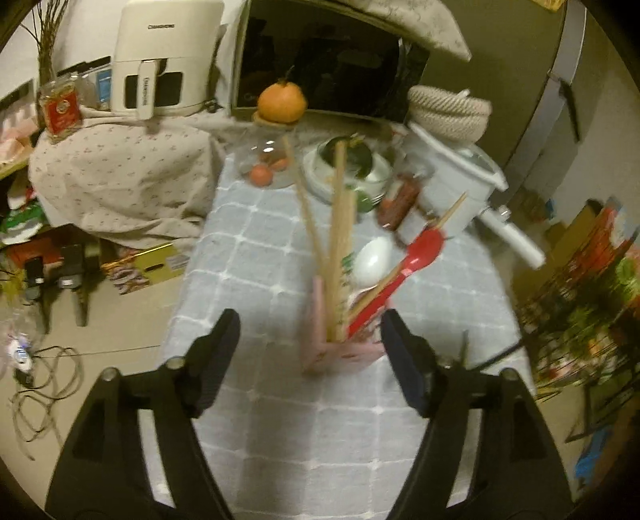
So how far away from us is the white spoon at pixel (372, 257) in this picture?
22.0 cm
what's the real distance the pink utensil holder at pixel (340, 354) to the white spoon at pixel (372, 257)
9.1 cm
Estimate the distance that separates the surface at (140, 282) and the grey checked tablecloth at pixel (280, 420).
54.6 cm
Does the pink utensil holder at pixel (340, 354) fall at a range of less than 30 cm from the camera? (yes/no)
yes
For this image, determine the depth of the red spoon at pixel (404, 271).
21.2 cm
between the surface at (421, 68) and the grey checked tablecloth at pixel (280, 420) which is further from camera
the surface at (421, 68)
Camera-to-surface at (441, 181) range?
37.5 cm
